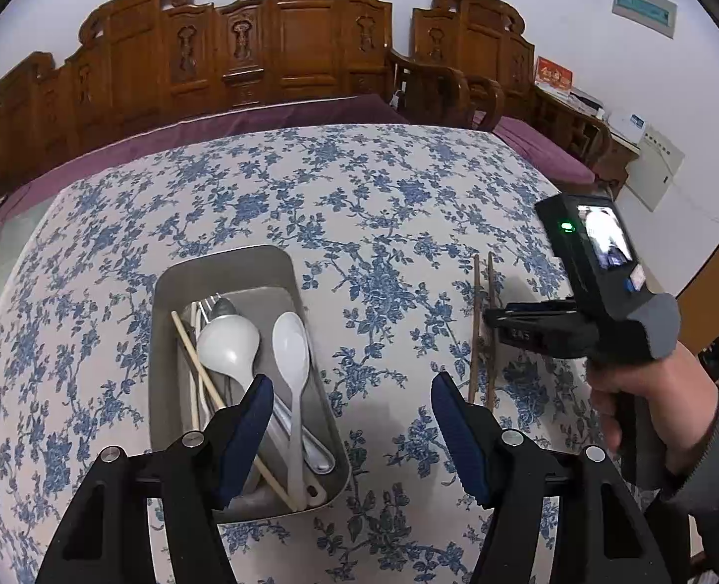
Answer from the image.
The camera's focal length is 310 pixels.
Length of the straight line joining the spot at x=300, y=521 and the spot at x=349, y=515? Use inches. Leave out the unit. 1.4
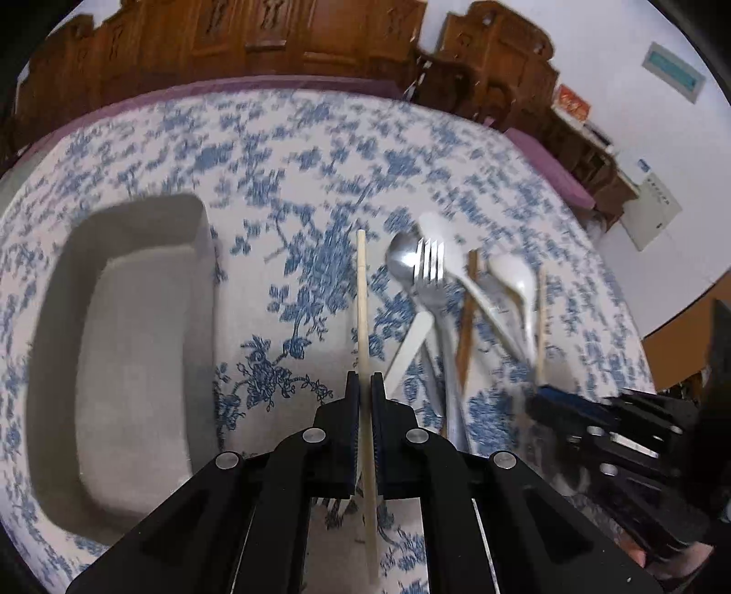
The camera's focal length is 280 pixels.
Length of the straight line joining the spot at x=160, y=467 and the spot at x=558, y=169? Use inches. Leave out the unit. 52.9
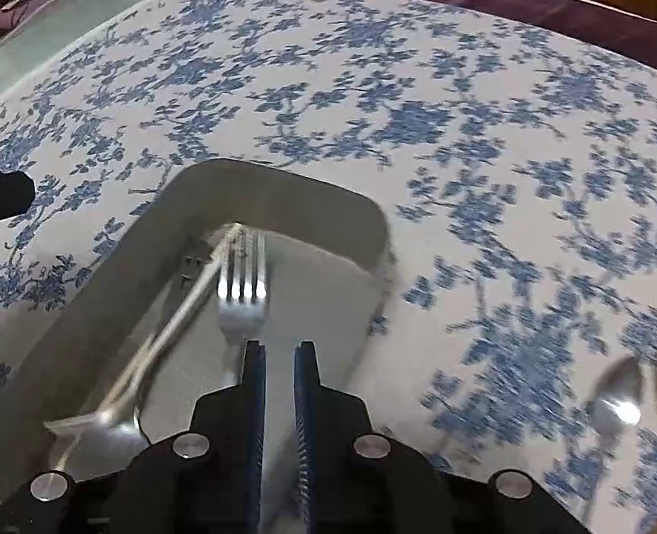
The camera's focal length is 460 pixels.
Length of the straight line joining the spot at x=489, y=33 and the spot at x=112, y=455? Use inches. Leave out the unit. 20.4
